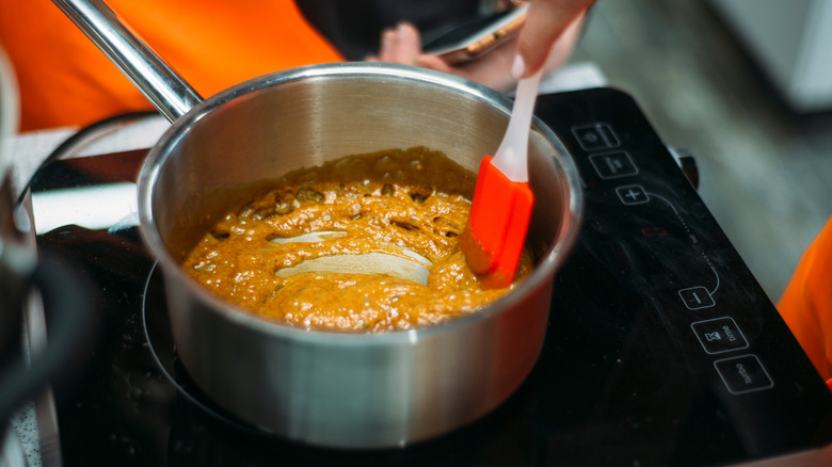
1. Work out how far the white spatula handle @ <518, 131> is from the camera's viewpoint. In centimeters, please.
approx. 47 centimeters
